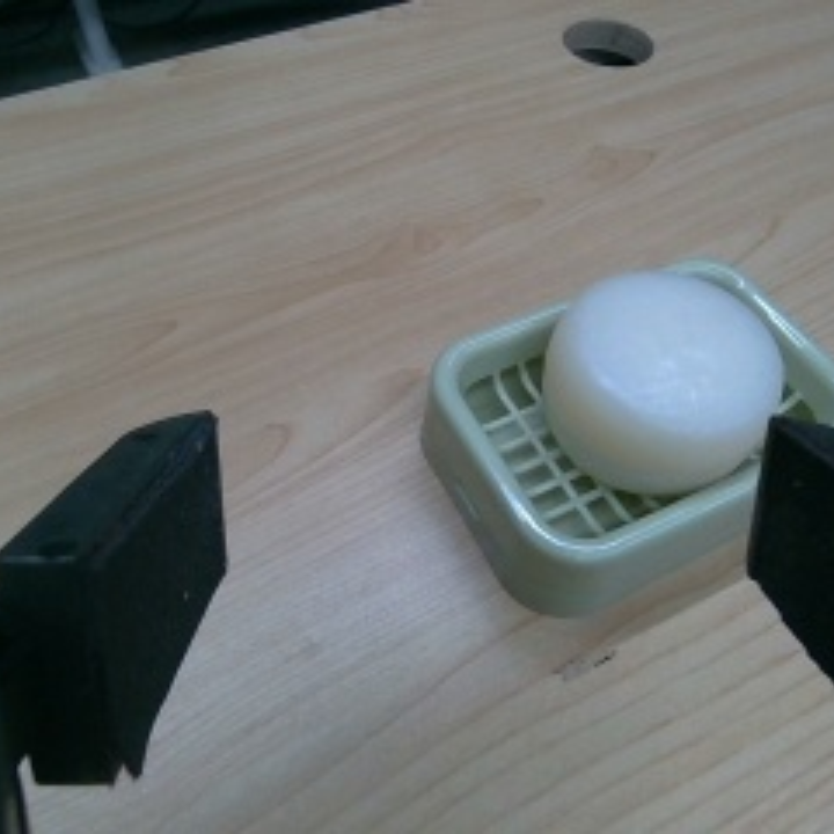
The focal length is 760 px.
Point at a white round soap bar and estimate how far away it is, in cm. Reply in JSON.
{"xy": [661, 380], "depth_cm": 20.3}
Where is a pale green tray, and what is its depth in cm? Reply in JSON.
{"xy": [578, 540], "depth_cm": 19.7}
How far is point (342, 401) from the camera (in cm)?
25.9
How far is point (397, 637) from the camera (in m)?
0.212
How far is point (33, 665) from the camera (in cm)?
6.6
